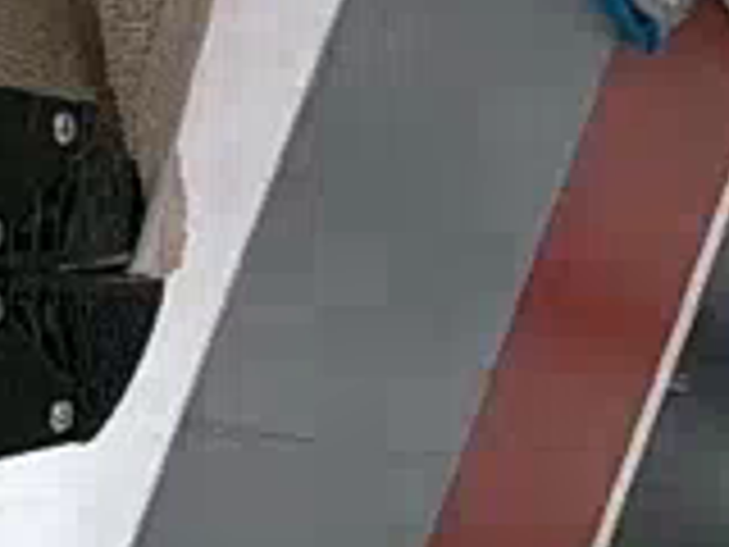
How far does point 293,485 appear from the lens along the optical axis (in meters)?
1.85

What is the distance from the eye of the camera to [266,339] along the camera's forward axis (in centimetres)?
169.7

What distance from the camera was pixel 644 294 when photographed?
2664 millimetres

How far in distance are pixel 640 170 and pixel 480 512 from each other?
0.94m

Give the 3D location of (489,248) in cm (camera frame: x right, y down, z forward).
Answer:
(26.8, -5.3, 207.4)

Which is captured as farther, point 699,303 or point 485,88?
point 699,303

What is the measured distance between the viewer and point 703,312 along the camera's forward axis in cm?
300.0

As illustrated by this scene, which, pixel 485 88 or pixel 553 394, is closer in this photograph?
pixel 485 88

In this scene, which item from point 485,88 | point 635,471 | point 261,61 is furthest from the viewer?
point 635,471

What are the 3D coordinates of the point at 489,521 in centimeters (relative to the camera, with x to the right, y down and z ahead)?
(30.9, 60.4, 239.4)

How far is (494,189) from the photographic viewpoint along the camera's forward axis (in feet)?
6.67

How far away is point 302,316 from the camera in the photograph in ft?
5.70

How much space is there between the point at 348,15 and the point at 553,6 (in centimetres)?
57.9

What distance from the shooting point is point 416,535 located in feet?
7.17

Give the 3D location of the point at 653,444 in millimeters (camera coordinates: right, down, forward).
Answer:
(901, 532, 2994)

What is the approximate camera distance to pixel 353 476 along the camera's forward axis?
1969 mm

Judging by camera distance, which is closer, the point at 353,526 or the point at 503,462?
the point at 353,526

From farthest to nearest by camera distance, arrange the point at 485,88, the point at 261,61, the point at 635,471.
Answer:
1. the point at 635,471
2. the point at 485,88
3. the point at 261,61

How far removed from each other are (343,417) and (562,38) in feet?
2.97

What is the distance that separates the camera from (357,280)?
1813 millimetres

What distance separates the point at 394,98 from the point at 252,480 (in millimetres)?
713

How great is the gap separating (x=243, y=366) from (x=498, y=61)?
0.77m

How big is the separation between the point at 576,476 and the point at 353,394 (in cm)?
103.5
